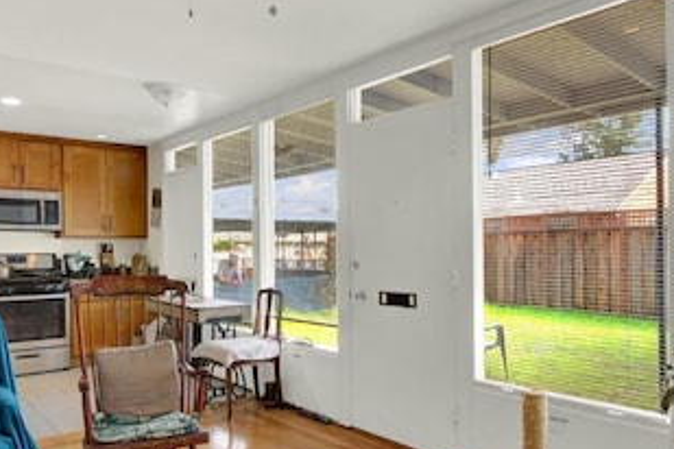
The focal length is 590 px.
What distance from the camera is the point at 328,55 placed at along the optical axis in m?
3.75

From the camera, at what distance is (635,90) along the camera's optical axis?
257 centimetres

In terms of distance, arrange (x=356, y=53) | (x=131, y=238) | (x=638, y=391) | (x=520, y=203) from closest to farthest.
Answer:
(x=638, y=391)
(x=520, y=203)
(x=356, y=53)
(x=131, y=238)

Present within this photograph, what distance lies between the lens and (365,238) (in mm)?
3895

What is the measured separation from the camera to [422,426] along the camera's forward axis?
11.3 ft

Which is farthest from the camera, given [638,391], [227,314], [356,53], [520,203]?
[227,314]

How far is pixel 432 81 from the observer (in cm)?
355

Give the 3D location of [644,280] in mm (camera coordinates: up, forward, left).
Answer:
(-245, 2513, -1349)

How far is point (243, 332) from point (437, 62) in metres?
3.07

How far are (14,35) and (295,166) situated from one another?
2034 mm

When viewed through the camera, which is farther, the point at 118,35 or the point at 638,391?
the point at 118,35

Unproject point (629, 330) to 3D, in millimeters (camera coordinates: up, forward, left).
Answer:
(-474, 2558, -1309)

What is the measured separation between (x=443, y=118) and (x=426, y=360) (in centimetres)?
142

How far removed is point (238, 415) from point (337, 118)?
2303 millimetres

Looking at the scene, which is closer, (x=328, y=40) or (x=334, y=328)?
(x=328, y=40)

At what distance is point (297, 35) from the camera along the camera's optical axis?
133 inches

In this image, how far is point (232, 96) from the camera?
15.7 feet

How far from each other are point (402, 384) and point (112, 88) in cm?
307

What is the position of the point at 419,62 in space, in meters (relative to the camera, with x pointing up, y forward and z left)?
(0.97, 3.54, -0.50)

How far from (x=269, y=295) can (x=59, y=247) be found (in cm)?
316

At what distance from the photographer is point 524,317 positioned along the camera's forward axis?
3.00 m

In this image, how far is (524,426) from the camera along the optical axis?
242 centimetres

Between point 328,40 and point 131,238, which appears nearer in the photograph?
point 328,40
